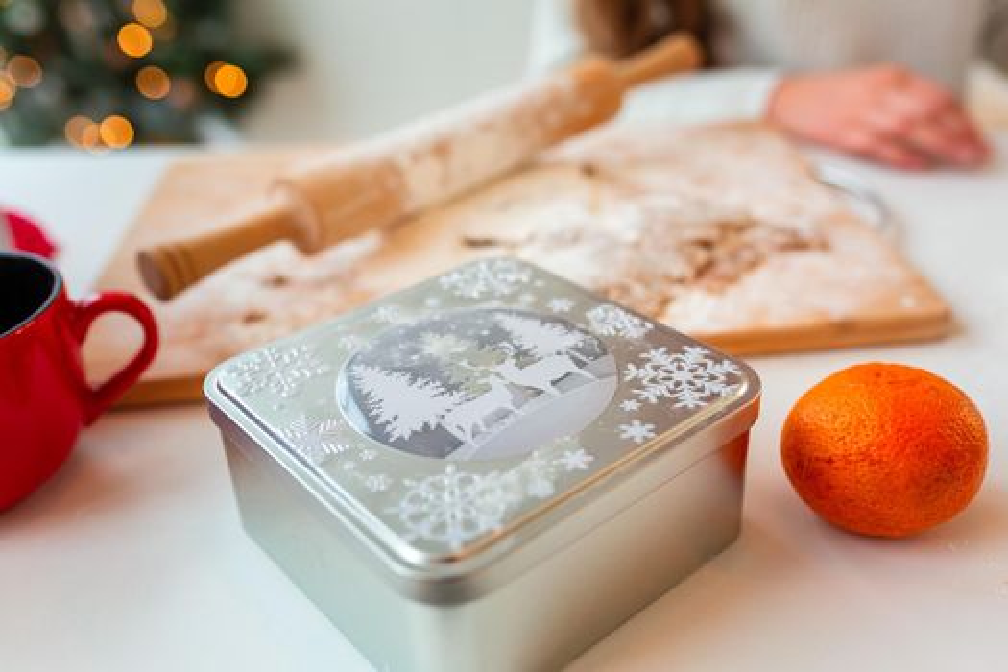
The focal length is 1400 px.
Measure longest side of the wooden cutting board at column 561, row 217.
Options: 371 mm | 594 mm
371 mm

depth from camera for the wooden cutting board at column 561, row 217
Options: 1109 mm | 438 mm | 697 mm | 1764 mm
697 mm

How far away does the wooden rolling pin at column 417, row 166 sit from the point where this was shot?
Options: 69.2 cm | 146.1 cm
69.2 cm

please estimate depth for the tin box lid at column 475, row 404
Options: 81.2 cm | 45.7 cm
45.7 cm

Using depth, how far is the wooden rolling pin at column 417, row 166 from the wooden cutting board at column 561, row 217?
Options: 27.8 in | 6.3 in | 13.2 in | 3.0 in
3.0 in

